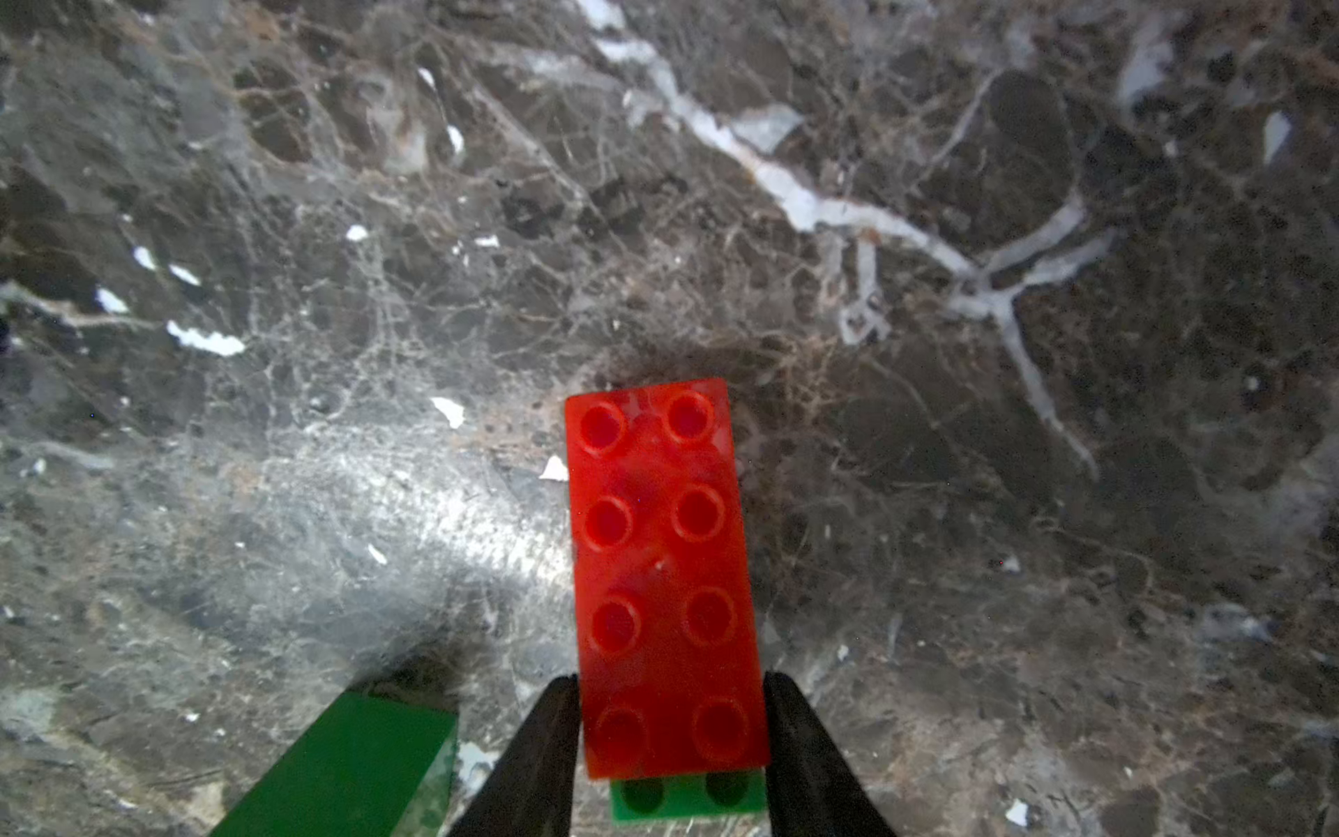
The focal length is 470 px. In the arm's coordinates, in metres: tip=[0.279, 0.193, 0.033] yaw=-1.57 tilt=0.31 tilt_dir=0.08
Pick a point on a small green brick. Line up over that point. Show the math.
Small green brick: at (688, 793)
Spot straight below the gripper: (666, 698)
Offset right in the image ≈ 0.004 m
Offset up in the image ≈ -0.011 m
Image right, in the arm's axes = (cos(yaw), sin(yaw)) = (cos(-1.57), sin(-1.57)) = (0.001, -1.000)
Image up, in the arm's axes = (-sin(yaw), cos(yaw)) = (1.000, 0.001)
Move = offset right × image right + offset up × image up = 0.004 × (0.001, -1.000) + (-0.011) × (1.000, 0.001) = (-0.011, -0.004) m
Target = tip + move = (0.279, 0.193) + (-0.011, -0.004) = (0.268, 0.189) m
Length of the move = √((-0.011)² + (-0.004)²) = 0.012 m
Lined up already (within 0.02 m)? 0.012 < 0.02, so yes
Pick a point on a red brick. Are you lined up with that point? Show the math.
Red brick: at (664, 573)
Spot straight below the gripper: (666, 698)
Offset right in the image ≈ 0.000 m
Offset up in the image ≈ 0.027 m
Image right, in the arm's axes = (cos(yaw), sin(yaw)) = (cos(-1.57), sin(-1.57)) = (0.001, -1.000)
Image up, in the arm's axes = (-sin(yaw), cos(yaw)) = (1.000, 0.001)
Move = offset right × image right + offset up × image up = 0.000 × (0.001, -1.000) + 0.027 × (1.000, 0.001) = (0.027, 0.000) m
Target = tip + move = (0.279, 0.193) + (0.027, 0.000) = (0.306, 0.193) m
Length of the move = √(0.027² + 0.000²) = 0.027 m
Lined up (within 0.02 m)? 0.027 ≥ 0.02, so no
